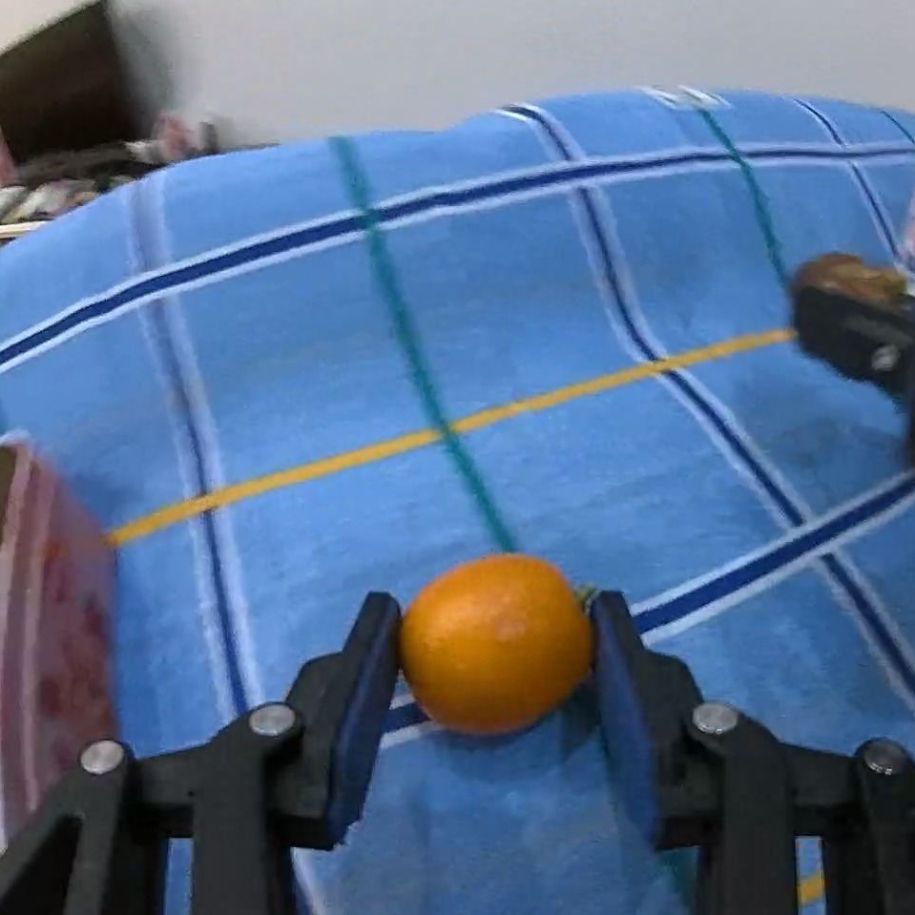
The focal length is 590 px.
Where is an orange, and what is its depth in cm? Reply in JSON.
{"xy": [497, 634], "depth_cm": 10.2}
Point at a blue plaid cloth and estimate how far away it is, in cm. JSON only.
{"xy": [189, 336], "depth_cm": 16.9}
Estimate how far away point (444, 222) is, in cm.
18.3
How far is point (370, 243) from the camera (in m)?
0.180
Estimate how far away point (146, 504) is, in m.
0.164
